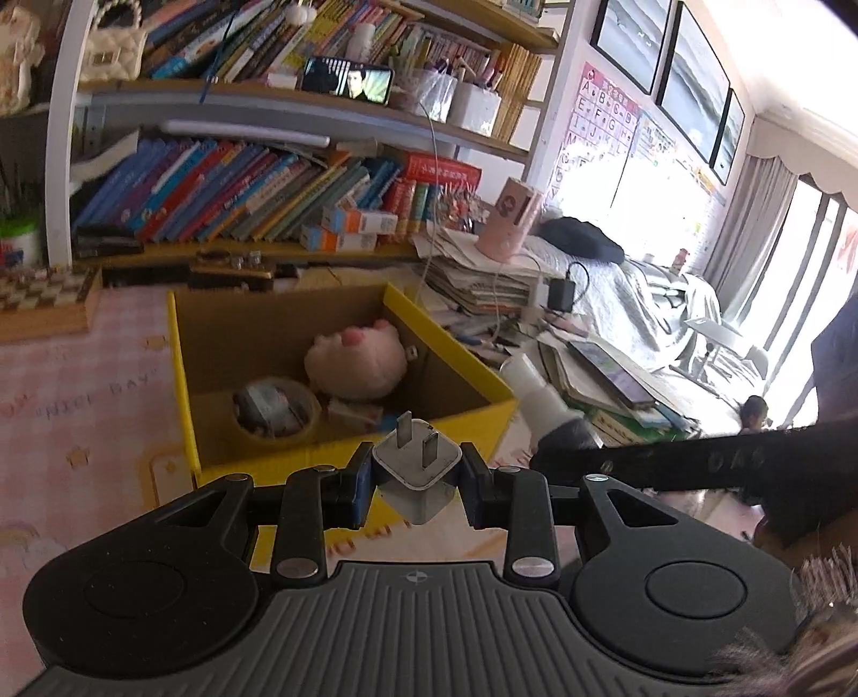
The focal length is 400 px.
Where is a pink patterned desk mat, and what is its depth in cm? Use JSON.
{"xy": [81, 408], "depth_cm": 30.2}
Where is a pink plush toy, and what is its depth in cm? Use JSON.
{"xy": [357, 362], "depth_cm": 36.5}
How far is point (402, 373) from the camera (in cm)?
39.8
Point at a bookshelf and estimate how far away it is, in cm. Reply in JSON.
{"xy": [268, 199], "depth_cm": 66.6}
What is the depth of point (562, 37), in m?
0.653
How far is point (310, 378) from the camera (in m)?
0.412
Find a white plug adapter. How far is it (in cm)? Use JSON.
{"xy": [417, 472], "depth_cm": 12.3}
